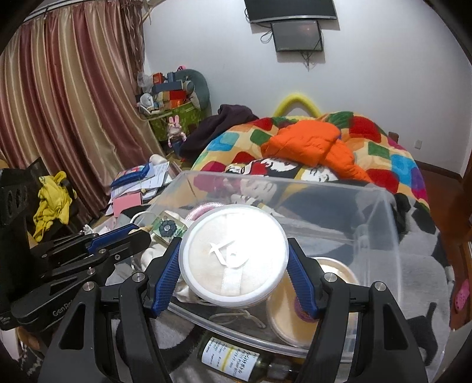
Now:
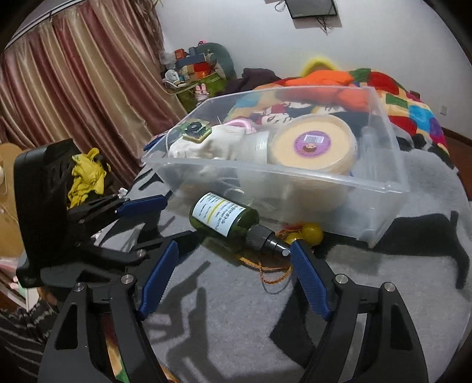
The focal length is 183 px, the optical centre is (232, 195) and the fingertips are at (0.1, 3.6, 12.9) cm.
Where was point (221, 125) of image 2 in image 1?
[198, 229]
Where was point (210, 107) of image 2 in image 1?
[184, 184]
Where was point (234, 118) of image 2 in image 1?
[209, 199]
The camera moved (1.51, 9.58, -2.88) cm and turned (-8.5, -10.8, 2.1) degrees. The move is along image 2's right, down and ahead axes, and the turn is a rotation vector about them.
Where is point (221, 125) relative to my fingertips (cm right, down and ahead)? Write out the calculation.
Match in image 1: (198, 229)
Lens distortion: small
Without the rotation = (198, 229) rotated by (8.5, 10.8, -2.1) degrees = (234, 202)
Parallax in y = 202 - 125 = 77 px
Pixels from centre = 202 - 195 = 7 px
Depth = (focal length * move down - pixels from centre * move ahead) / parallax = (183 * 9.58 - 7 * (-2.88)) / 77 = (1753.14 - (-20.16)) / 77 = 1773.3 / 77 = 23.0 cm
Right of the camera ≈ -1.5 cm
Down from the camera ≈ -9.3 cm
Offset = (right, down, depth) - fingertips = (-1.5, -9.3, 23.0) - (0.1, 3.6, 12.9) = (-1.6, -12.9, 10.1) cm
Between the fingers? no
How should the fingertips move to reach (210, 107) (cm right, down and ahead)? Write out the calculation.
Match in image 1: (184, 184)
Lens distortion: too large to triangulate
Depth by eye ≈ 27.9 cm
Right of the camera ≈ -3.7 cm
Down from the camera ≈ -14.7 cm
Offset = (right, down, depth) - fingertips = (-3.7, -14.7, 27.9) - (0.1, 3.6, 12.9) = (-3.8, -18.3, 15.0) cm
Between the fingers? no
